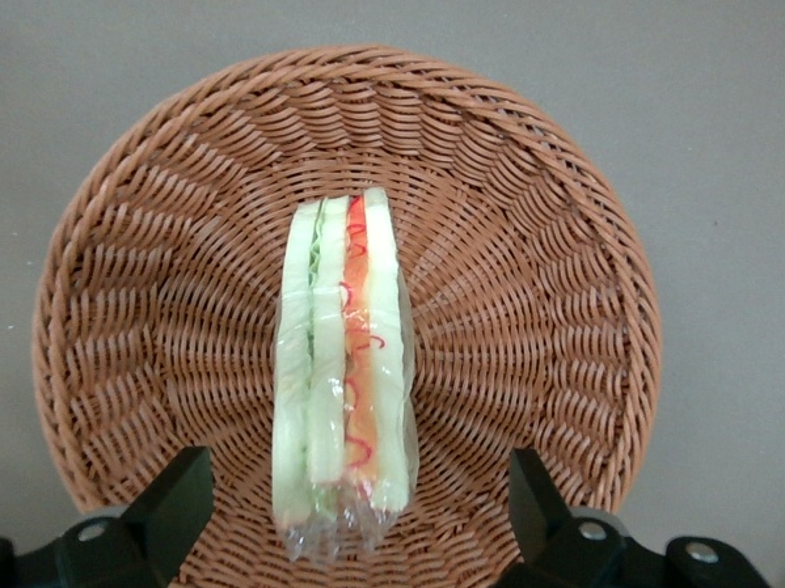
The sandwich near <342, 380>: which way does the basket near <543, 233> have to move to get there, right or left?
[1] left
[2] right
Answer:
1
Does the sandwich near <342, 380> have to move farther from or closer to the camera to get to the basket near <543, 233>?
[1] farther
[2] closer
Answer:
1
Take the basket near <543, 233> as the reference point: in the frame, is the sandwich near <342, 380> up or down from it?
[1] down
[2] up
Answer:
1
